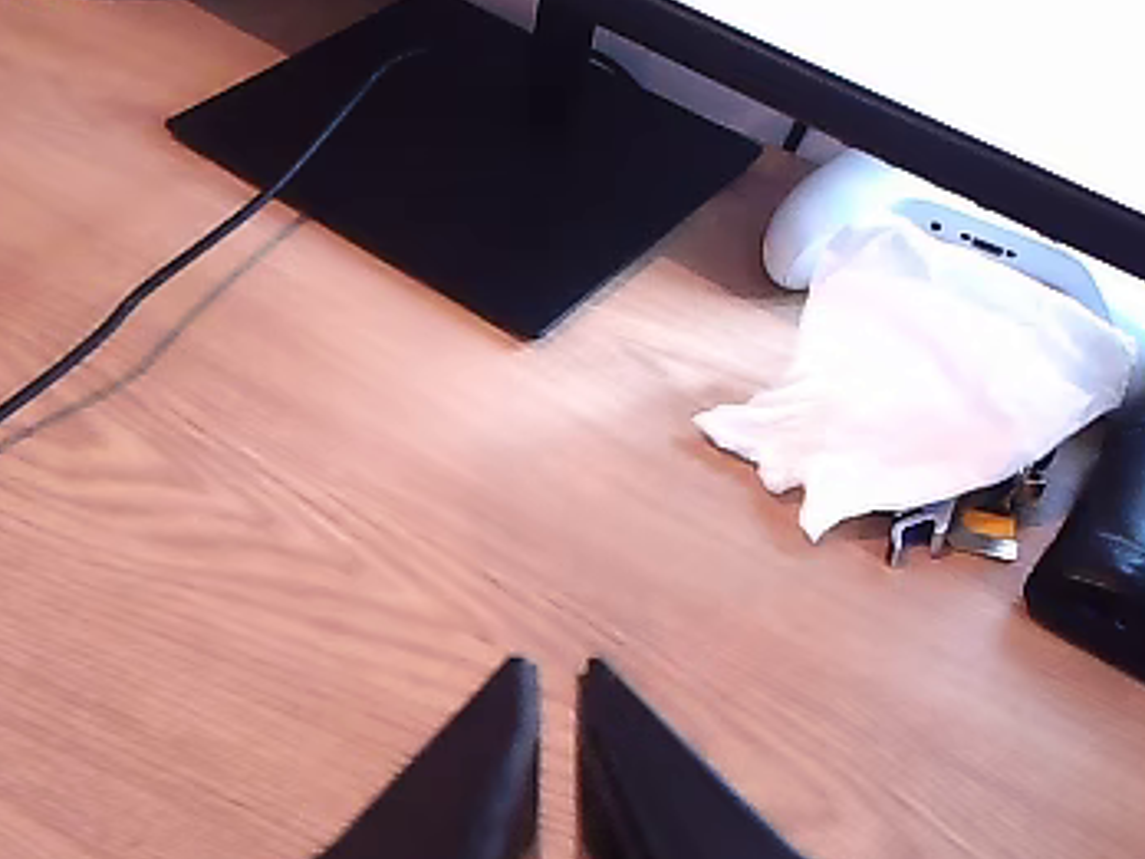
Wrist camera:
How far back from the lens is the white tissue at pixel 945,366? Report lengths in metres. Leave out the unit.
0.49

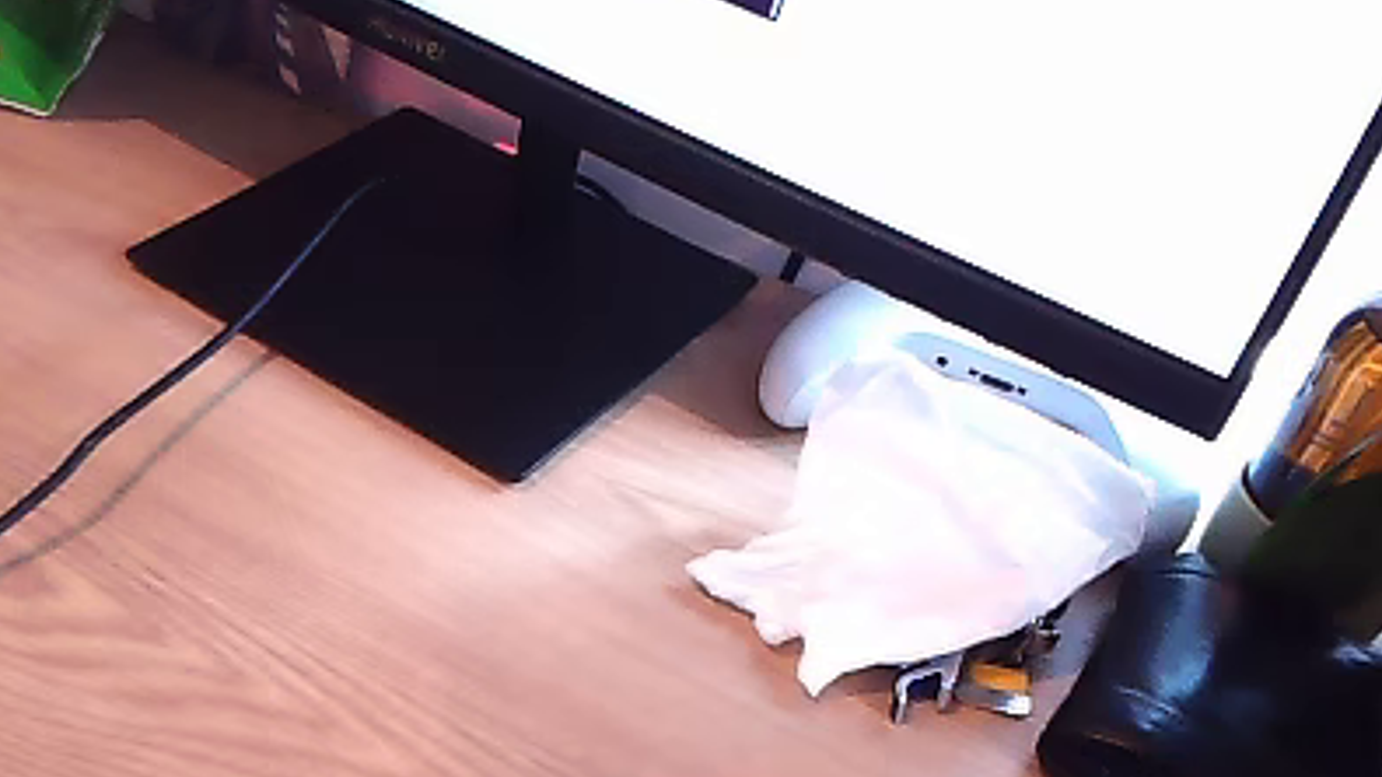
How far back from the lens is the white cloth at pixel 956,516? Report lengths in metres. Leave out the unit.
0.50

